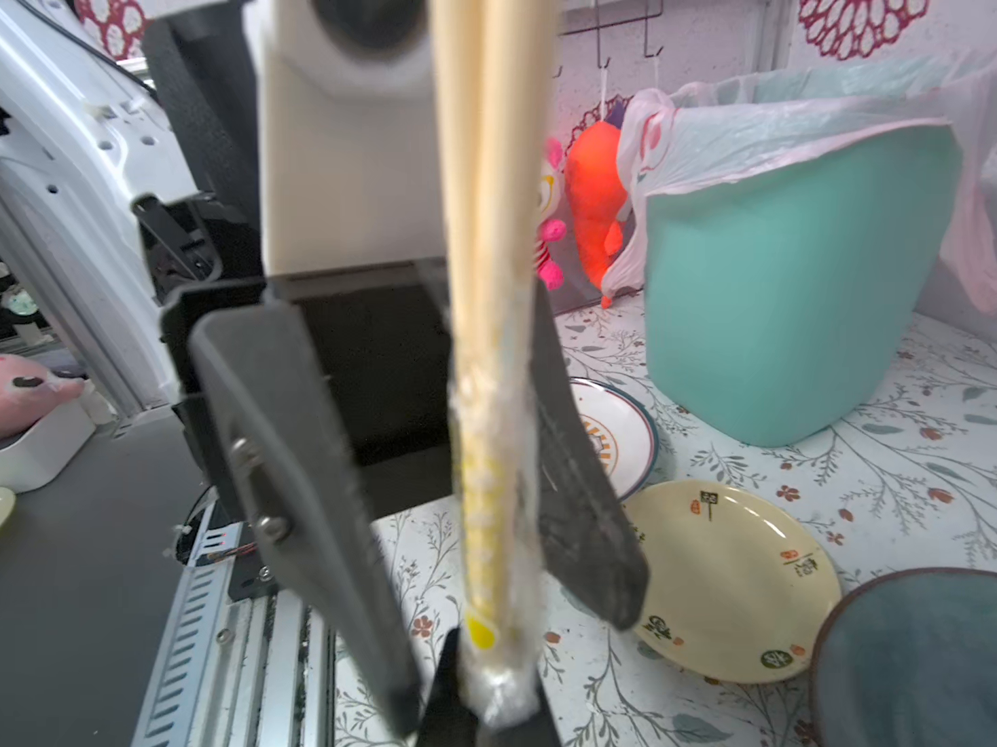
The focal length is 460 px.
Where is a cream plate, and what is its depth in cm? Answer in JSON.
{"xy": [728, 578], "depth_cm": 33.0}
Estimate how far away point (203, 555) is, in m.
0.433
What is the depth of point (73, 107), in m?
0.239
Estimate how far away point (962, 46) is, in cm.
48.2
